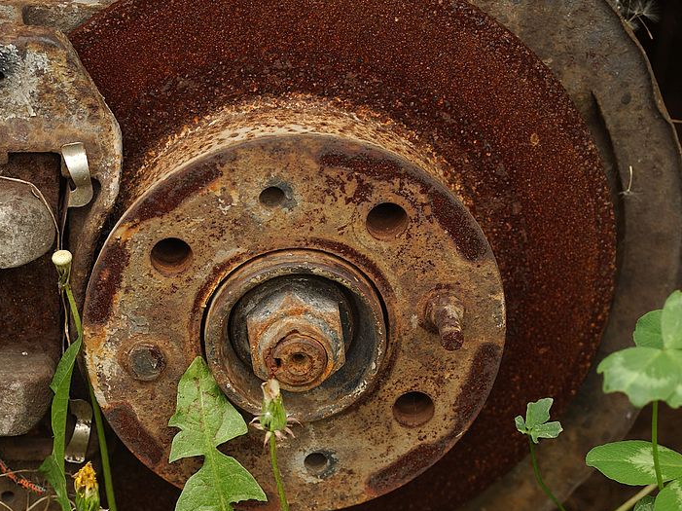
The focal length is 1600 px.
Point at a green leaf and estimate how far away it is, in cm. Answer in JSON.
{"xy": [58, 457], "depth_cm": 57.7}
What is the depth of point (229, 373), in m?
0.57
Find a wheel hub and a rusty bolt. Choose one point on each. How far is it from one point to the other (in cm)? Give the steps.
Wheel hub: pixel (301, 299), depth ≈ 55.0 cm
Rusty bolt: pixel (297, 336), depth ≈ 53.9 cm
Offset in the image plane ≈ 1.3 cm
Depth offset = 55.0 − 53.9 = 1.1 cm
Total distance = √(offset in the image plane² + depth offset²) = √(1.3² + 1.1²) = 1.7 cm
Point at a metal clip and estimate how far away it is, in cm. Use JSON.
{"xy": [77, 174], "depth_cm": 56.0}
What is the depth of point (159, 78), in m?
0.57
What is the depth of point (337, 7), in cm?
57.2
